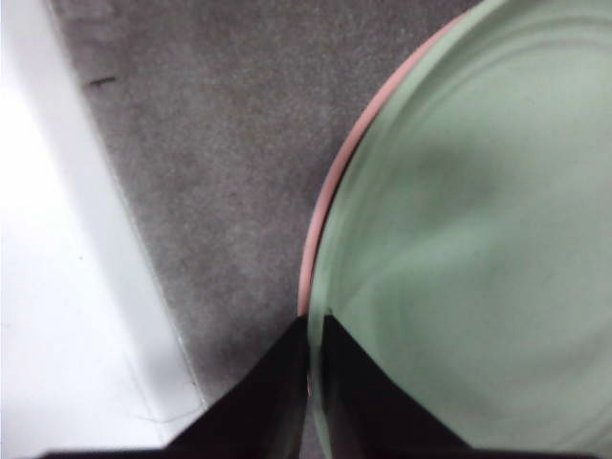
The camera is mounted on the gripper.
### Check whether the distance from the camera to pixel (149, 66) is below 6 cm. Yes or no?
No

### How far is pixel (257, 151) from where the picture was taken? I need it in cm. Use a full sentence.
The distance between the lens and pixel (257, 151) is 15.6 cm.

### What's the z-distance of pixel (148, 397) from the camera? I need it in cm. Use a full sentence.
Relative to the camera, pixel (148, 397) sits at a depth of 16.2 cm.

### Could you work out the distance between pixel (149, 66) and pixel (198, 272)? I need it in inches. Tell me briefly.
Straight-line distance, pixel (149, 66) to pixel (198, 272): 2.9 in.

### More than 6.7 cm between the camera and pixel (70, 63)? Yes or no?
Yes

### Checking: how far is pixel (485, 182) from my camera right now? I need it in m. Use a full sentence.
In camera coordinates, pixel (485, 182) has a depth of 0.150 m.

